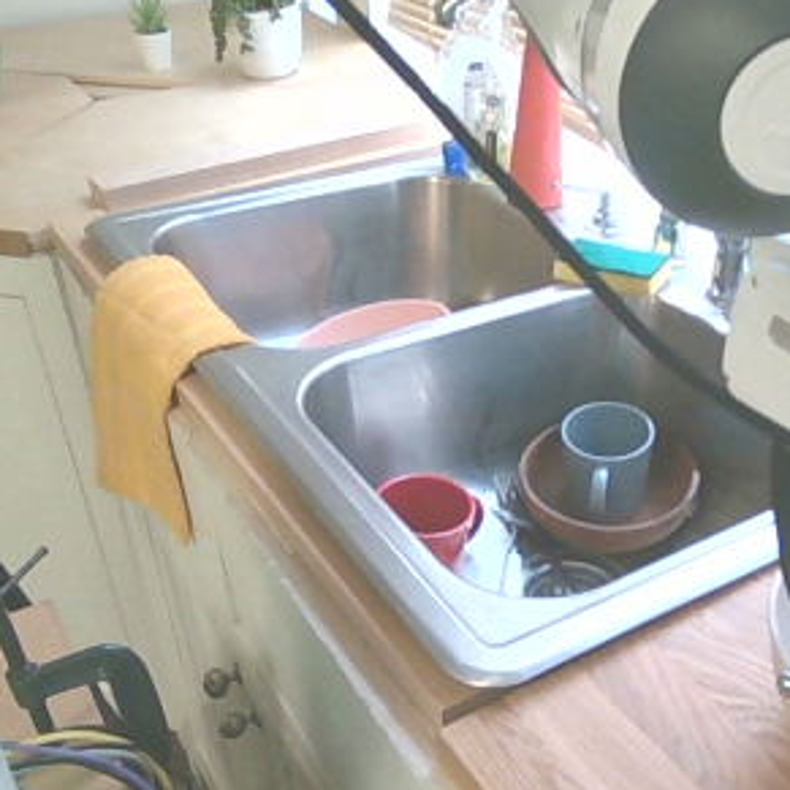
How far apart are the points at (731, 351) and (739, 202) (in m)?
0.192
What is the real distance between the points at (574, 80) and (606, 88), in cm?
5.2
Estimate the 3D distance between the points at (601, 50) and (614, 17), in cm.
1.1
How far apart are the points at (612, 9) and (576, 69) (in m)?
0.041
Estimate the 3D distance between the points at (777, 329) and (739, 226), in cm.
15.3
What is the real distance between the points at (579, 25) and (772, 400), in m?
0.199
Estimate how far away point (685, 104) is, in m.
0.298
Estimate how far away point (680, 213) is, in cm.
32.8
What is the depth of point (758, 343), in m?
0.481
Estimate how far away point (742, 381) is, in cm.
50.0
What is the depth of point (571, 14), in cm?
36.1
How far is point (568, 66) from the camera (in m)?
0.373
